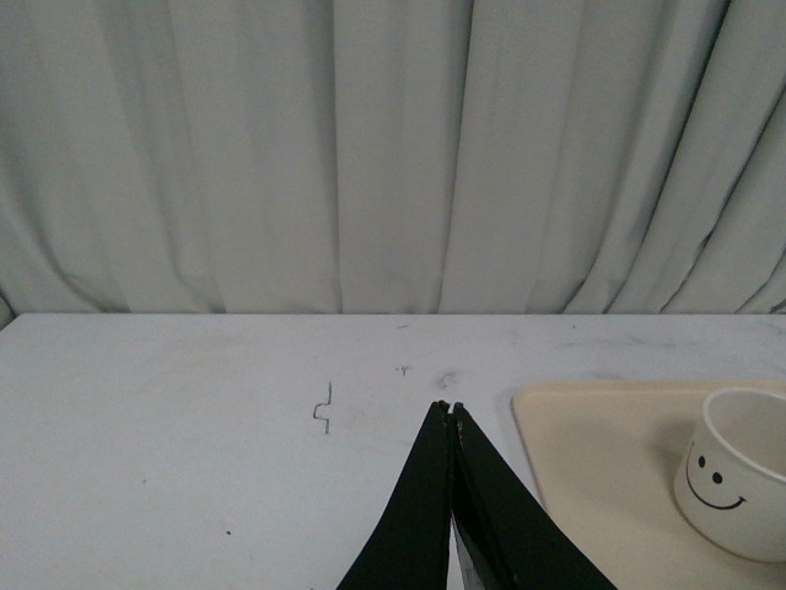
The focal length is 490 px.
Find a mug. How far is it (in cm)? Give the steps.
Pixel: (736, 489)
Opposite edges: (729, 389), (729, 552)
Apparent size = 552 - 389 = 163 px
Real size ≈ 11.4 cm
Depth = focal length × real size / apparent size = 490 × 11.4 / 163 = 34.3 cm
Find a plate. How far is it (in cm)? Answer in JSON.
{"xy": [590, 455], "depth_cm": 42.3}
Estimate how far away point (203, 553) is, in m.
0.34
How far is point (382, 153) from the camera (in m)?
0.48
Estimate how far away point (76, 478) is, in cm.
39.5
